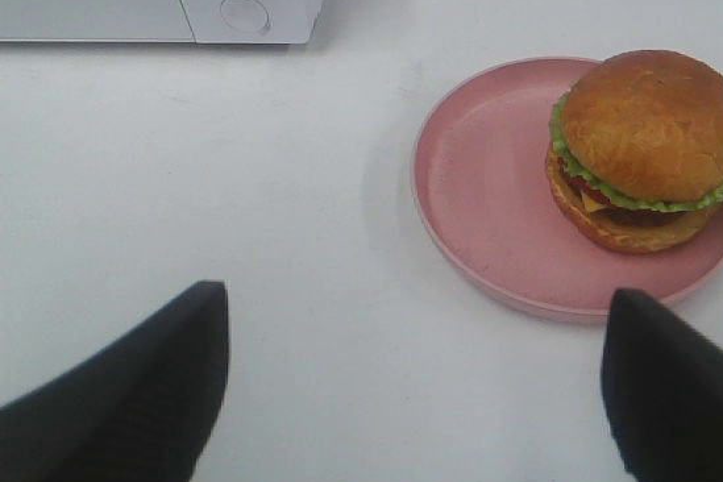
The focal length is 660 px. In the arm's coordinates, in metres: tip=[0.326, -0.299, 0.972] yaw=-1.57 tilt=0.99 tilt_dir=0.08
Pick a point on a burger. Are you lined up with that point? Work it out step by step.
Burger: pixel (649, 149)
Spot straight below the gripper: below the image
Error right in the image: about 0.102 m
Error up in the image: about 0.157 m
Image right, in the arm's axes = (cos(yaw), sin(yaw)) = (cos(-1.57), sin(-1.57)) = (0.001, -1.000)
Image up, in the arm's axes = (-sin(yaw), cos(yaw)) = (1.000, 0.001)
Move = error right * image right + error up * image up = 0.102 * (0.001, -1.000) + 0.157 * (1.000, 0.001) = (0.157, -0.102) m
Target = tip + move = (0.326, -0.299) + (0.157, -0.102) = (0.483, -0.401) m
Length of the move = sqrt(0.157^2 + (-0.102)^2) = 0.187 m
Lined up (within 0.02 m)? 0.187 >= 0.02, so no
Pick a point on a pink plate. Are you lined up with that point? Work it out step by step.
Pink plate: pixel (486, 186)
Spot straight below the gripper: below the image
Error right in the image: about 0.019 m
Error up in the image: about 0.192 m
Image right, in the arm's axes = (cos(yaw), sin(yaw)) = (cos(-1.57), sin(-1.57)) = (0.001, -1.000)
Image up, in the arm's axes = (-sin(yaw), cos(yaw)) = (1.000, 0.001)
Move = error right * image right + error up * image up = 0.019 * (0.001, -1.000) + 0.192 * (1.000, 0.001) = (0.192, -0.019) m
Target = tip + move = (0.326, -0.299) + (0.192, -0.019) = (0.518, -0.318) m
Length of the move = sqrt(0.192^2 + (-0.019)^2) = 0.193 m
Lined up (within 0.02 m)? 0.193 >= 0.02, so no
